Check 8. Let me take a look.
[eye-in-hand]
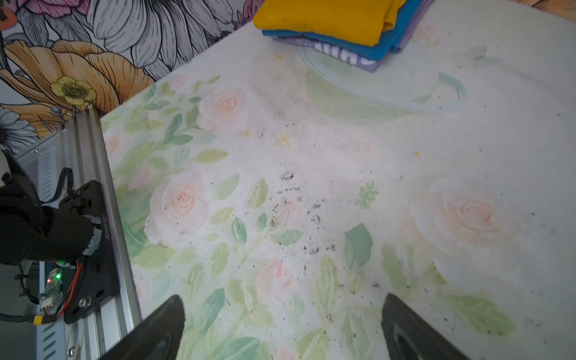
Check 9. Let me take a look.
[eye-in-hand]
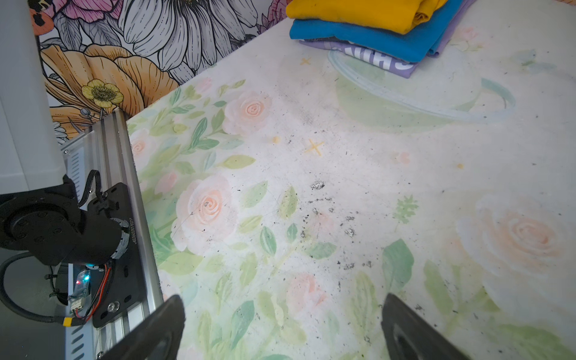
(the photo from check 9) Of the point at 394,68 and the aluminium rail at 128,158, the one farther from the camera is the aluminium rail at 128,158.
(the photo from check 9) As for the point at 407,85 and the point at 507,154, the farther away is the point at 407,85.
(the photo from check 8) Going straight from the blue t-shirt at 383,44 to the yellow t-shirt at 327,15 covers 3.6 inches.
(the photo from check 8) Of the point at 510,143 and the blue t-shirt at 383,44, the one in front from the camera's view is the point at 510,143.
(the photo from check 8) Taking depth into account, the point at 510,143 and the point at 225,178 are 14.3 inches apart.
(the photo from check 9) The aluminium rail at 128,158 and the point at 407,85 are 19.6 inches apart.
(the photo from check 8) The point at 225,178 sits 11.9 inches from the camera.
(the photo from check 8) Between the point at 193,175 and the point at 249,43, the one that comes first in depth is the point at 193,175.
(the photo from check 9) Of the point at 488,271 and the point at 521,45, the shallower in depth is the point at 488,271.
